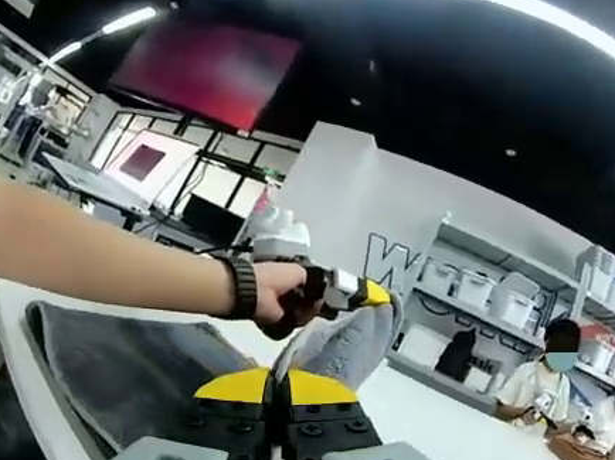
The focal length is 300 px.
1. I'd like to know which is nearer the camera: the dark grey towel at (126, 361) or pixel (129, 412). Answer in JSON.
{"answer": "pixel (129, 412)"}
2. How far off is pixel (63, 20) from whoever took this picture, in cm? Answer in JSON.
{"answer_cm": 264.4}
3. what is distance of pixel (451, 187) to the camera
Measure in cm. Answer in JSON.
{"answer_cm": 292.8}
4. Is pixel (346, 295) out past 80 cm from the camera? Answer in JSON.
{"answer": false}
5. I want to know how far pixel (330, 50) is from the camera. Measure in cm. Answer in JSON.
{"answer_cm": 235.8}
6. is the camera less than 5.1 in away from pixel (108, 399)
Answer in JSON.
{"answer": false}
